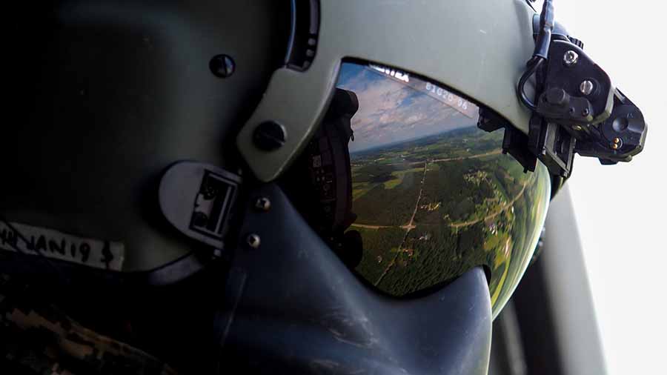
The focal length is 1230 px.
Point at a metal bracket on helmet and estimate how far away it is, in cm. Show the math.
Pixel: (198, 200)
Endpoints: (178, 162), (222, 247)
Apparent span = sqrt((222 - 178)^2 + (247 - 162)^2) = 96 px
Actual span ≈ 3.7 cm
Distance from the camera = focal length * actual span / apparent span = 1230 * 3.7 / 96 = 47.4 cm
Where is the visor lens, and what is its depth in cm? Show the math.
Pixel: (433, 189)
Endpoints: (349, 62), (507, 298)
Apparent span = sqrt((507 - 349)^2 + (298 - 62)^2) = 284 px
Actual span ≈ 11.9 cm
Distance from the camera = focal length * actual span / apparent span = 1230 * 11.9 / 284 = 51.5 cm
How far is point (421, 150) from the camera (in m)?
0.513
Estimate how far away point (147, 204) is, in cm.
48.0
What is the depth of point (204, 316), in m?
0.495
